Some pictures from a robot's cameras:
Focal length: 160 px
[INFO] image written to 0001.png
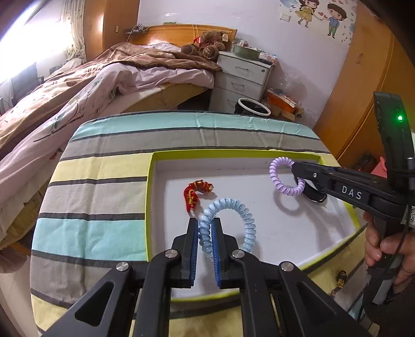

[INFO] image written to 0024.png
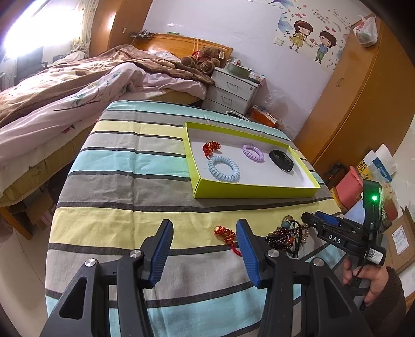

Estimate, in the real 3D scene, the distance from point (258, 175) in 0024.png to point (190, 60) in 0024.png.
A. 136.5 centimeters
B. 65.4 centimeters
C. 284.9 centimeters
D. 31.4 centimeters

A.

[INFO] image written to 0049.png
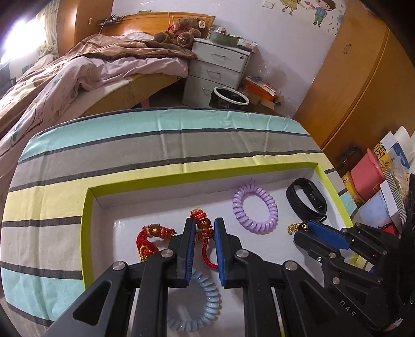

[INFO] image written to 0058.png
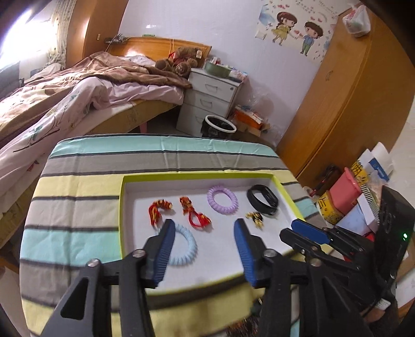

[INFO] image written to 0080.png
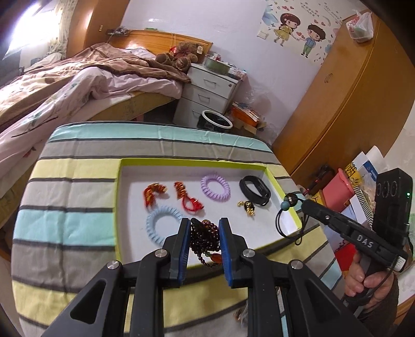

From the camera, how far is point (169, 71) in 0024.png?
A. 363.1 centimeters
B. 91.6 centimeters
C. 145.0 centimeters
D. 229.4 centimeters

B.

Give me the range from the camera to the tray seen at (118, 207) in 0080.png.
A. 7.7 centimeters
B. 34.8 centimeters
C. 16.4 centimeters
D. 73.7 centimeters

C.

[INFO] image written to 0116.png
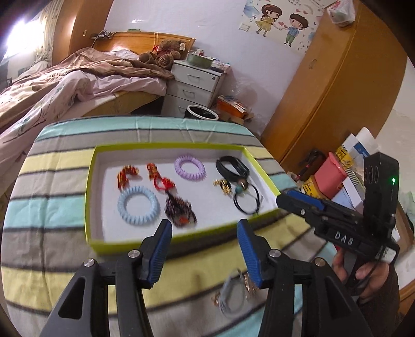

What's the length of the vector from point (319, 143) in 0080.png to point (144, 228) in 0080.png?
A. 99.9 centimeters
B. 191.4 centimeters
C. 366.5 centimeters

A.

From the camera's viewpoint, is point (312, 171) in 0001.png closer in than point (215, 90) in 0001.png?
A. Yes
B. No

A.

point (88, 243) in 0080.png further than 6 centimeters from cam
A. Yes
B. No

A.

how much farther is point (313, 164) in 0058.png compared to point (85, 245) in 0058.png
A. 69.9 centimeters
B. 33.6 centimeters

A.

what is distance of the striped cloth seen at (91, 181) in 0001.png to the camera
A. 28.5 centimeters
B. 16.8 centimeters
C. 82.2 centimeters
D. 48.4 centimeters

B.

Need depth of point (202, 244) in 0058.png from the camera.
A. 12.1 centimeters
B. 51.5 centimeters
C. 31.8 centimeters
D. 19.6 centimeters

D.

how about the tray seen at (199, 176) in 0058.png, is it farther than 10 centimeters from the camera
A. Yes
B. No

A.

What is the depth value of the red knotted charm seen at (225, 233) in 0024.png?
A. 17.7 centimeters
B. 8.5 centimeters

A.

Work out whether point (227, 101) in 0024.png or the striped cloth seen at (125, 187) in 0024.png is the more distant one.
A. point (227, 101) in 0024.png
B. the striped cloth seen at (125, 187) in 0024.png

A.

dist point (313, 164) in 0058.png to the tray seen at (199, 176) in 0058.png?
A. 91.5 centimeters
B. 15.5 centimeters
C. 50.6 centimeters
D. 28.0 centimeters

A.

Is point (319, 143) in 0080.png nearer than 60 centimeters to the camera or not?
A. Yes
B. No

B.

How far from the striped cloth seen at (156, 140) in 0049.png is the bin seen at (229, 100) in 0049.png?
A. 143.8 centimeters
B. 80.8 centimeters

B.

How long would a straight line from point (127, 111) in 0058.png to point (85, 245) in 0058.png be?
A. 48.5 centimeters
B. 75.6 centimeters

B.

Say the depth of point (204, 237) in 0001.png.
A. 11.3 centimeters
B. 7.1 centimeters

A.

